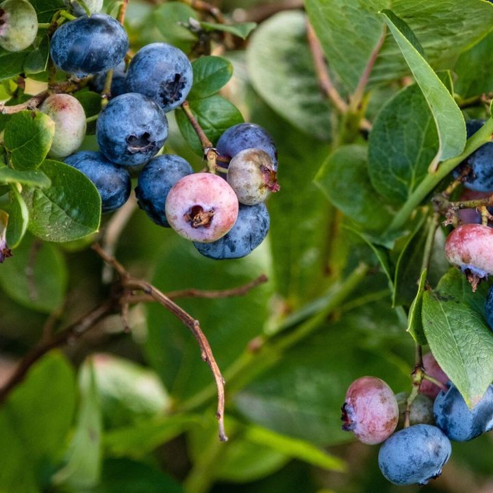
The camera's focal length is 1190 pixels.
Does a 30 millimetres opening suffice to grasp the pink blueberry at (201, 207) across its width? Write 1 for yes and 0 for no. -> 1
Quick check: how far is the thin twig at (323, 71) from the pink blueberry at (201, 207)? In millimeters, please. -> Somewhere around 111 millimetres.
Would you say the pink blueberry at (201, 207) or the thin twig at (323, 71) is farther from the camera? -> The thin twig, it's more distant.
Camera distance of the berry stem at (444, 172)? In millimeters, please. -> 235 millimetres from the camera.
